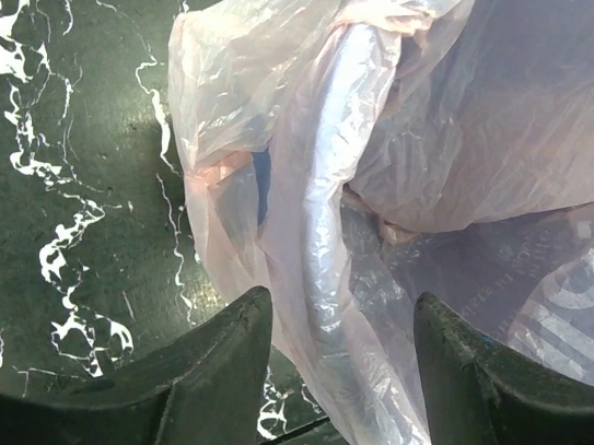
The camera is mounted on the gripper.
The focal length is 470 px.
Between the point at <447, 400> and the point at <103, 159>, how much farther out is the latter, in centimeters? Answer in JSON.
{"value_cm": 27}
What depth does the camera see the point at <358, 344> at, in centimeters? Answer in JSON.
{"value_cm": 14}
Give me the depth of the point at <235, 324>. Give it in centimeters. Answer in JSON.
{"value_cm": 11}
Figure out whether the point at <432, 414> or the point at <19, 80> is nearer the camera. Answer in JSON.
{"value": "point at <432, 414>"}
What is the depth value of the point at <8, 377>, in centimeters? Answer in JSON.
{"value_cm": 36}
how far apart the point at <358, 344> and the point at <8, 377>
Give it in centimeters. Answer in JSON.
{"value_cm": 33}
